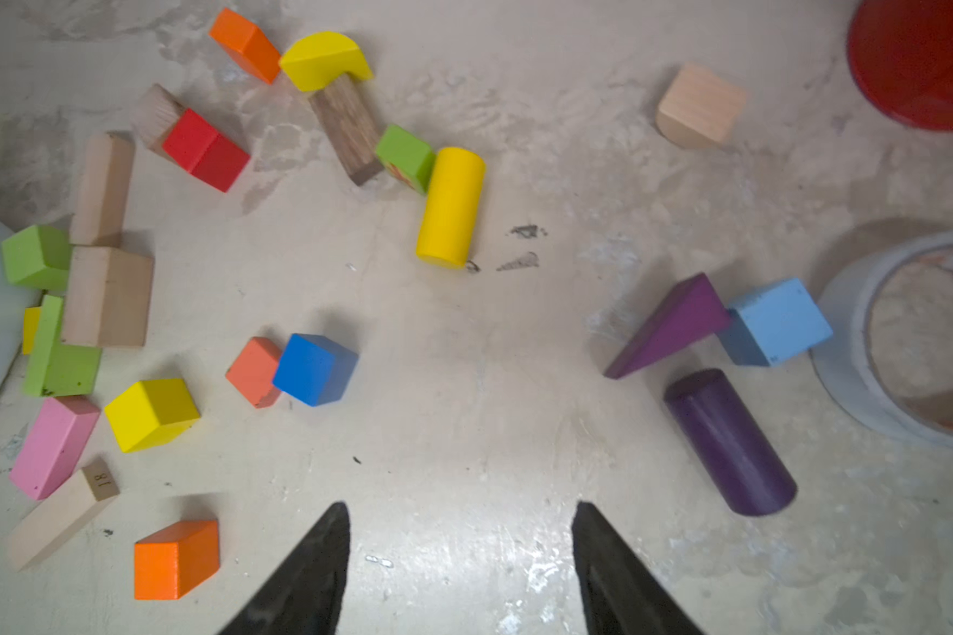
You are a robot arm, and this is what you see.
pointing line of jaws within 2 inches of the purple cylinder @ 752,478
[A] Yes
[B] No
B
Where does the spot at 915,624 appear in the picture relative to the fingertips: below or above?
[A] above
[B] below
B
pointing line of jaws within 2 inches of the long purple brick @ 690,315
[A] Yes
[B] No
B
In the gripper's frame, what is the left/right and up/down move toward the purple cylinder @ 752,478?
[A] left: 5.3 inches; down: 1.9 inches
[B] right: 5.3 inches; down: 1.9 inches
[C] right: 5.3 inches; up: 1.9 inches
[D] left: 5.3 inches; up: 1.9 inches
B
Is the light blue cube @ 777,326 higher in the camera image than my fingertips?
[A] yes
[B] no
A
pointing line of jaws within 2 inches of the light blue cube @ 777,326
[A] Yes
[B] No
B
